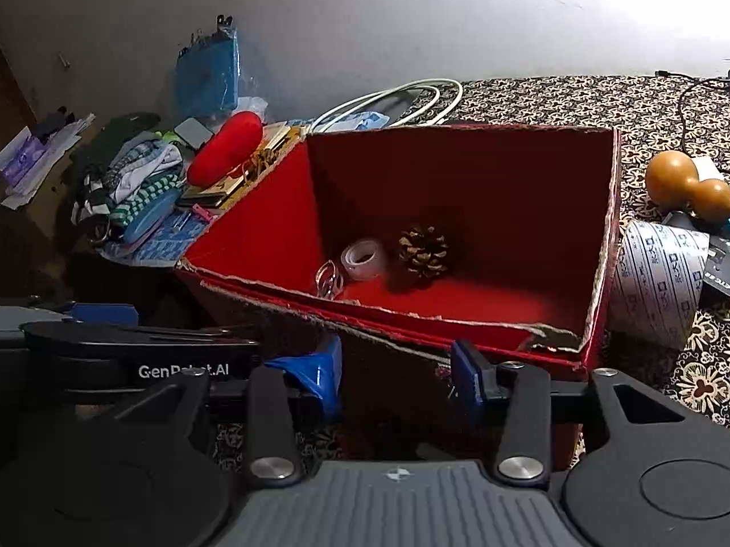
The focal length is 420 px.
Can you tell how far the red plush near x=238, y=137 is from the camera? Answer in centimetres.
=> Its depth is about 64 centimetres.
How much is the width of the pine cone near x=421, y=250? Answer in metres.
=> Probably around 0.04 metres.
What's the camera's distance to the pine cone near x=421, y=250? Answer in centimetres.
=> About 35 centimetres from the camera.
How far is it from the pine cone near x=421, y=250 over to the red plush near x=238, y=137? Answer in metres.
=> That's roughly 0.44 metres.
